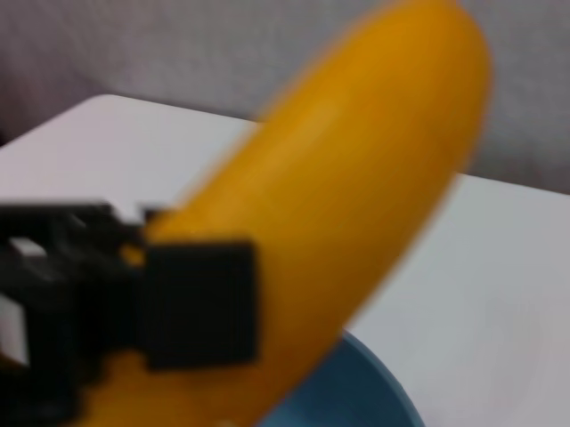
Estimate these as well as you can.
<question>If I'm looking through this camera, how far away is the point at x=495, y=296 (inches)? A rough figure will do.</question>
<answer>16 inches.</answer>
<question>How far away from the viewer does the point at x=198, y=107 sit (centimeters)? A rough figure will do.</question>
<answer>76 centimeters.</answer>
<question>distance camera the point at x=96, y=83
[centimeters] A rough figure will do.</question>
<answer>86 centimeters.</answer>
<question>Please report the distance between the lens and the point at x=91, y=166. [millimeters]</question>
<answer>660 millimeters.</answer>
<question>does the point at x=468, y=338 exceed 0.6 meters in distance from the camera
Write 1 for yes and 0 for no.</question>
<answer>0</answer>
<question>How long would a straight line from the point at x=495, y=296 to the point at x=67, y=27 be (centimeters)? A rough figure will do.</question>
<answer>73 centimeters.</answer>
